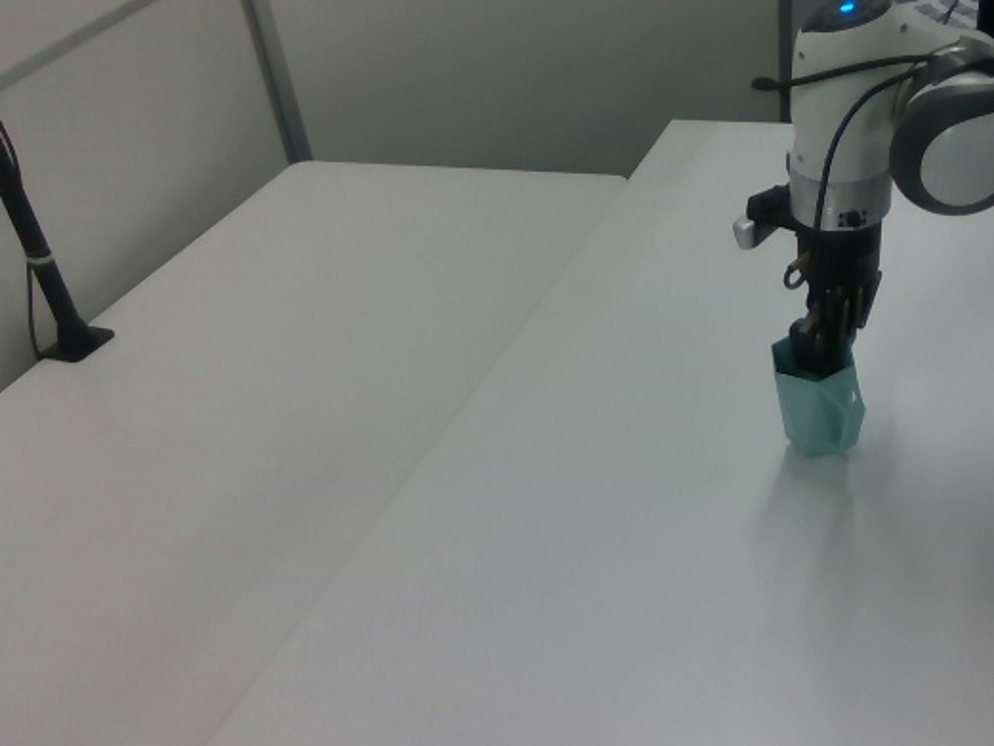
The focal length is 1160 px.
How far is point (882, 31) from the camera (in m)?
0.904
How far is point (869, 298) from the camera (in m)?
1.126
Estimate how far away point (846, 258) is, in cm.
102.8
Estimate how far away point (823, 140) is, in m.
0.955
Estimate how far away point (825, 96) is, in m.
0.929
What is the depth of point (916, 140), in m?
0.864
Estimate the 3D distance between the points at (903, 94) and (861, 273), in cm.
17.5
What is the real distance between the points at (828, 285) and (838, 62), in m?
0.210
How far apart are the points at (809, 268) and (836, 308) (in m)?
0.053
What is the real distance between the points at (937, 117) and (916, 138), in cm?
2.1
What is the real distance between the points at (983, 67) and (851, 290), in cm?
25.3
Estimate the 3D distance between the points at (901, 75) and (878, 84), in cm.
2.4
